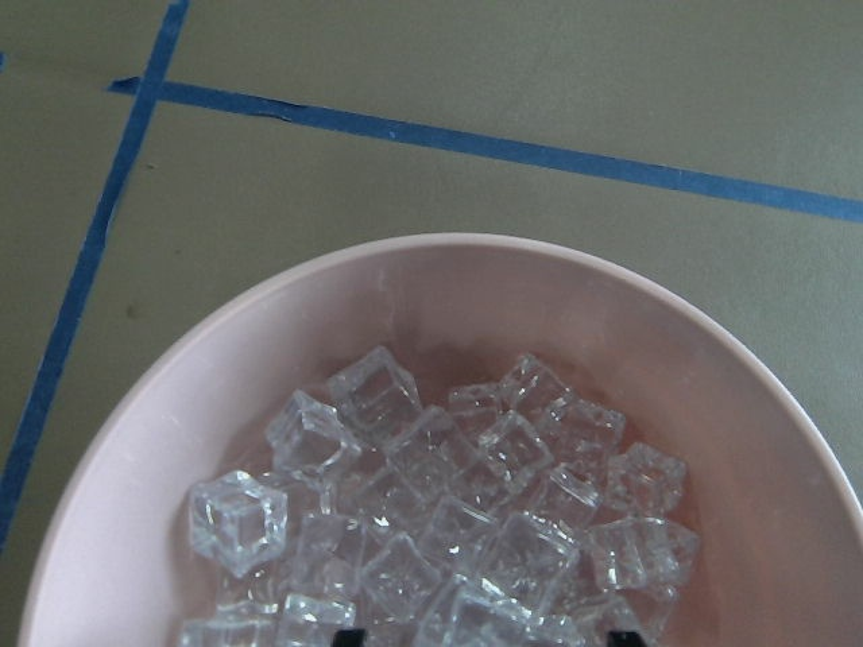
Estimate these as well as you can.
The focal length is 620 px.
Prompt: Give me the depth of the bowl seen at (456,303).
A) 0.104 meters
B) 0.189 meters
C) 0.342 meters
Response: B) 0.189 meters

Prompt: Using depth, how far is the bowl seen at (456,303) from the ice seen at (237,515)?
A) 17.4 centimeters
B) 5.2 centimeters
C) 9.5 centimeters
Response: C) 9.5 centimeters

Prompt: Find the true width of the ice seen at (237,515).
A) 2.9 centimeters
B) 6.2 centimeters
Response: A) 2.9 centimeters

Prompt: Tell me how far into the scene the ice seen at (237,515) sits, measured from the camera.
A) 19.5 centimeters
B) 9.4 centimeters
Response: A) 19.5 centimeters

